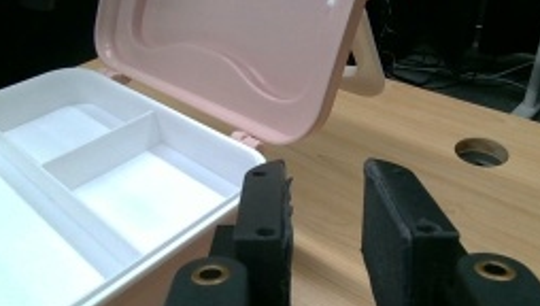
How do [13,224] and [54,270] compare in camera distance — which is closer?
[54,270]

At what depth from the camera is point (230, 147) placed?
0.253 meters

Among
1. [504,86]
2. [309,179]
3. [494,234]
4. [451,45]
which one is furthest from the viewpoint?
[451,45]

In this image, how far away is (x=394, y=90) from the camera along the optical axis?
55.6 centimetres

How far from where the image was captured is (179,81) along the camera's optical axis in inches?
13.19

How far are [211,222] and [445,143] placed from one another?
33.1cm

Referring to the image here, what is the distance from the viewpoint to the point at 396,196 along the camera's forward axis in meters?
0.085

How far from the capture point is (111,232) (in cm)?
21.1

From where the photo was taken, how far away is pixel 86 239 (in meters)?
0.229

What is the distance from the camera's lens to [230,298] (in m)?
0.063

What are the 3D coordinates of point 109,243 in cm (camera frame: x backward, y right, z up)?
(-21.5, -7.4, -4.2)

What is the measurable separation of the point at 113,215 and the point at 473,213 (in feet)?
0.920

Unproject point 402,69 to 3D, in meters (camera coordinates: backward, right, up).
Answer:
(-2.004, 0.581, 0.366)

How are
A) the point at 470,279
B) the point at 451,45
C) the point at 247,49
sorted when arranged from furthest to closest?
1. the point at 451,45
2. the point at 247,49
3. the point at 470,279

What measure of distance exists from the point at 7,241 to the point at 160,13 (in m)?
0.191

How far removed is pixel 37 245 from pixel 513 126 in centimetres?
44.8

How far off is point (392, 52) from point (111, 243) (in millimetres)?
2038

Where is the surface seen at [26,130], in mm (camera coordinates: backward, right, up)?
(-326, -168, 15)

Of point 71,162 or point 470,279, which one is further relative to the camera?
point 71,162

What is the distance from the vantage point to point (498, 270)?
6.7 cm

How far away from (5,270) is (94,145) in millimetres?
81

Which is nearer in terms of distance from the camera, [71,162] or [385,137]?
[71,162]

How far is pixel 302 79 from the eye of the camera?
26.7 cm
